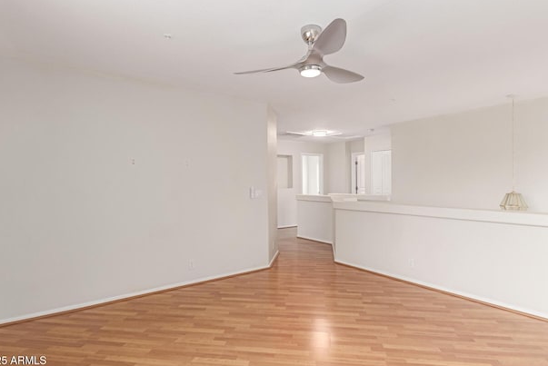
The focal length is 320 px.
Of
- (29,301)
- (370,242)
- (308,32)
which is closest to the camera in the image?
(308,32)

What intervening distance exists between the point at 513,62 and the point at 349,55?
5.43 ft

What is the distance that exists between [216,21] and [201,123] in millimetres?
1987

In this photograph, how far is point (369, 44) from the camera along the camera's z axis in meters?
2.72

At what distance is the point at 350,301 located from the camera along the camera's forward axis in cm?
351

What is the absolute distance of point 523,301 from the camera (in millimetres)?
3191

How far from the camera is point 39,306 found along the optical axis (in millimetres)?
3080

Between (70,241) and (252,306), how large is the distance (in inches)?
78.8

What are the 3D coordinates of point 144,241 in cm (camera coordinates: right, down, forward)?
(-152, 69, 372)

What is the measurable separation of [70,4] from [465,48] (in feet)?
10.2

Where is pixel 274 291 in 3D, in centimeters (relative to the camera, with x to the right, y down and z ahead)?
(1, 131, 380)

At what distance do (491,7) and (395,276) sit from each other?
130 inches

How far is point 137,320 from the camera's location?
9.90ft

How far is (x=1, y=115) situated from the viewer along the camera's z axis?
114 inches

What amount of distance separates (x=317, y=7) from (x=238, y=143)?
8.56ft

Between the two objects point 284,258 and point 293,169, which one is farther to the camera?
point 293,169

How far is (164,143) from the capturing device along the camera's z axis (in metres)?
3.85

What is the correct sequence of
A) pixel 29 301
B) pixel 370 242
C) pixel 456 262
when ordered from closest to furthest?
pixel 29 301 < pixel 456 262 < pixel 370 242

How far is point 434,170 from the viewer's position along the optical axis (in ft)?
19.1

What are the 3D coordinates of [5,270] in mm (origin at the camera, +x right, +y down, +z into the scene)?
(-2497, 812, 2930)

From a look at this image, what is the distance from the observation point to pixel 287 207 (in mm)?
9101

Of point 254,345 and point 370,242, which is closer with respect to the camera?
point 254,345

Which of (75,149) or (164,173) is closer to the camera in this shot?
(75,149)
